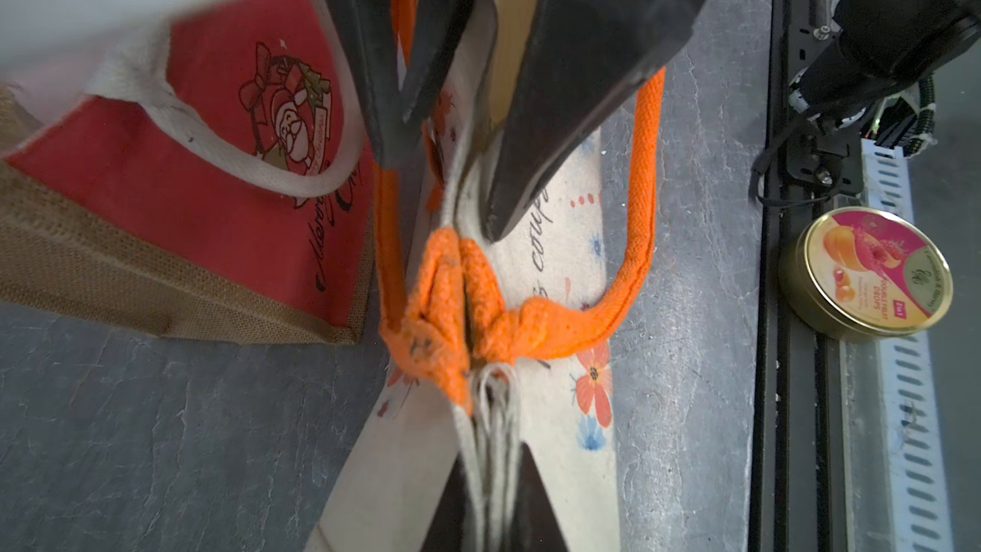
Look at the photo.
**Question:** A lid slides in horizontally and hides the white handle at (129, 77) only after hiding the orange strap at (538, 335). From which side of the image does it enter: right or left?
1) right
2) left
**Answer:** 1)

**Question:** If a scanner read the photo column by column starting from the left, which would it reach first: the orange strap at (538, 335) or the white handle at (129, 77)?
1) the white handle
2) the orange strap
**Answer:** 1)

